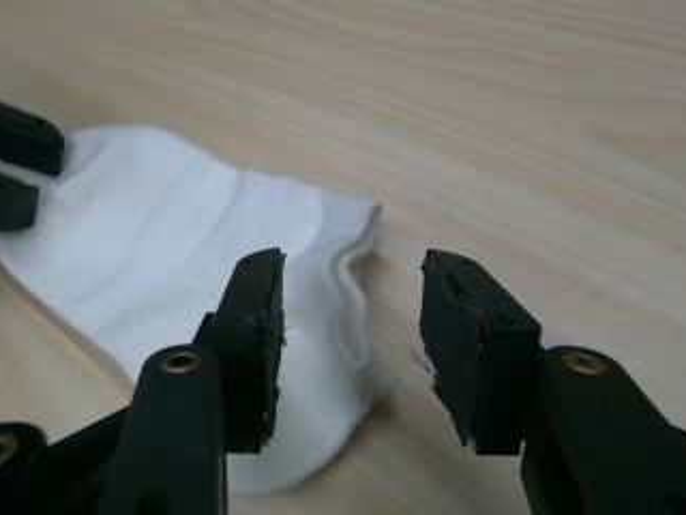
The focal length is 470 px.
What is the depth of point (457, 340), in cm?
7.5
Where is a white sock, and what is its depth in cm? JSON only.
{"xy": [153, 215], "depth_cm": 17.7}
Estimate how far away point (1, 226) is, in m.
0.17
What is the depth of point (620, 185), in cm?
14.9
